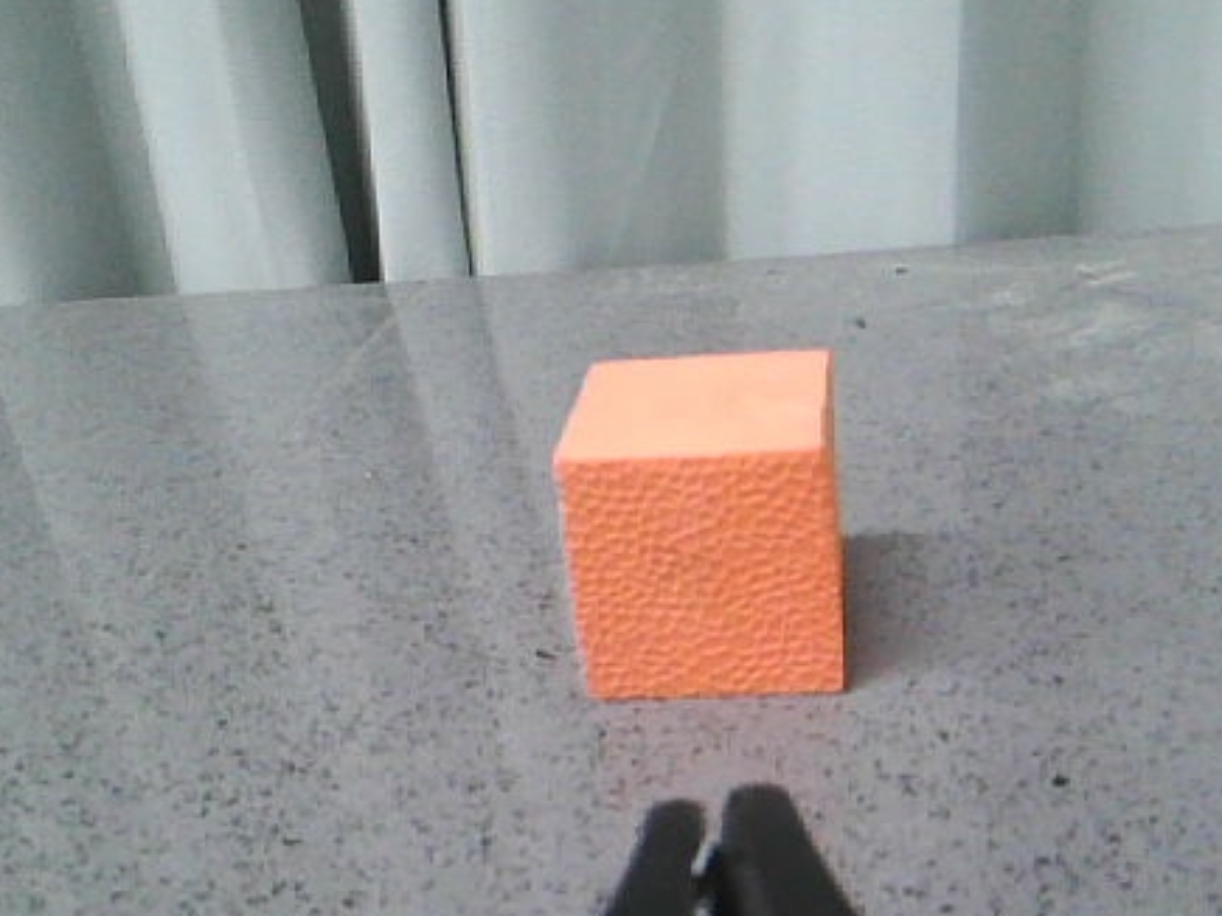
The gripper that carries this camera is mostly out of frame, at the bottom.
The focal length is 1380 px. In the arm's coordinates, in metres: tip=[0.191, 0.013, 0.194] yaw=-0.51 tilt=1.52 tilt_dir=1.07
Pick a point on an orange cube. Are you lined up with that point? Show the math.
Orange cube: at (695, 462)
Where the gripper would land, going straight down: below the picture
Error right in the picture ≈ -0.011 m
Error up in the picture ≈ 0.173 m
Picture right, in the arm's axes = (cos(yaw), sin(yaw)) = (cos(-0.51), sin(-0.51)) = (0.873, -0.488)
Picture up, in the arm's axes = (-sin(yaw), cos(yaw)) = (0.488, 0.873)
Move = error right · picture right + error up · picture up = -0.011 · (0.873, -0.488) + 0.173 · (0.488, 0.873) = (0.075, 0.156) m
Goal = tip + move = (0.191, 0.013) + (0.075, 0.156) = (0.266, 0.169) m
Distance to move = √(0.075² + 0.156²) = 0.173 m
Lined up (within 0.02 m)? 0.173 ≥ 0.02, so no
